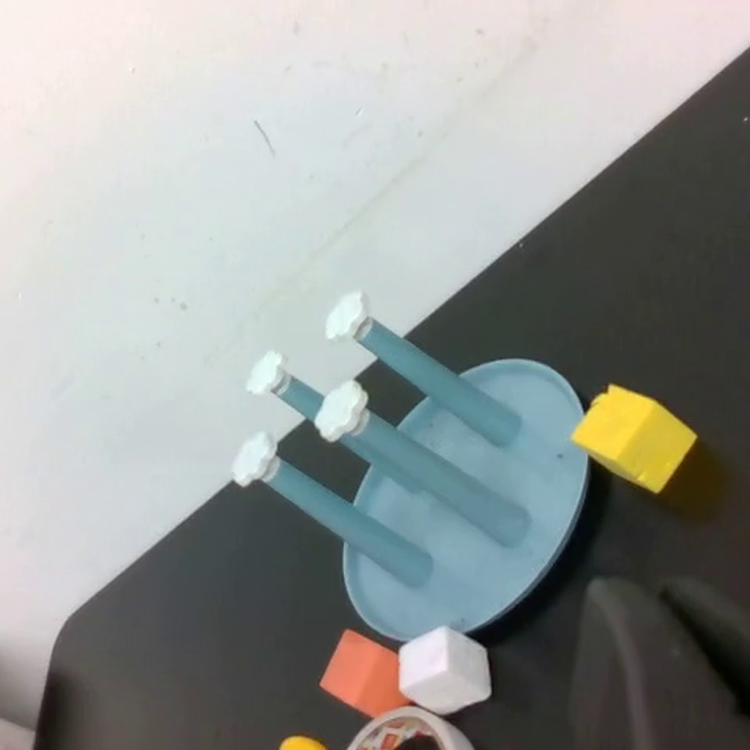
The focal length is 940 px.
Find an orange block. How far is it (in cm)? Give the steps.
Pixel: (363, 671)
Endpoints: (355, 707), (386, 649)
Apparent size = √((386 − 355)² + (707 − 649)²) = 66 px
Physical size ≈ 2.7 cm
Distance from the camera = focal length × physical size / apparent size = 940 × 2.7 / 66 = 38.5 cm
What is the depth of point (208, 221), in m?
0.511
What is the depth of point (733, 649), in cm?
9.4
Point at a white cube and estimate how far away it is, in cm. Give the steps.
Pixel: (442, 664)
Endpoints: (400, 688), (487, 654)
Apparent size = √((487 − 400)² + (688 − 654)²) = 93 px
Physical size ≈ 3.7 cm
Distance from the camera = focal length × physical size / apparent size = 940 × 3.7 / 93 = 37.4 cm
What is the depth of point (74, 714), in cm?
64.4
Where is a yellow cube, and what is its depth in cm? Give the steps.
Pixel: (627, 430)
Endpoints: (612, 469), (655, 404)
Apparent size = √((655 − 612)² + (469 − 404)²) = 78 px
Physical size ≈ 2.8 cm
Distance from the camera = focal length × physical size / apparent size = 940 × 2.8 / 78 = 33.7 cm
